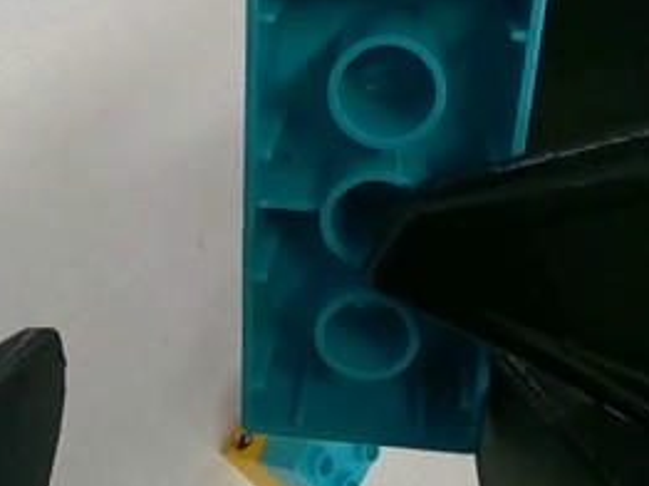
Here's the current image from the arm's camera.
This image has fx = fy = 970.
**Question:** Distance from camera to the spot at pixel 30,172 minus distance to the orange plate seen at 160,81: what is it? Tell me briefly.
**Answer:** I don't see the orange plate anywhere in the frame.

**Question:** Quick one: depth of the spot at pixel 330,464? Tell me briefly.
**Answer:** Depth: 32.8 centimeters.

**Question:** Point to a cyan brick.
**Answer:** 382,182

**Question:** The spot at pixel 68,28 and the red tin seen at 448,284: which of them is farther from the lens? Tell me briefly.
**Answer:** I can't find the red tin in this picture.

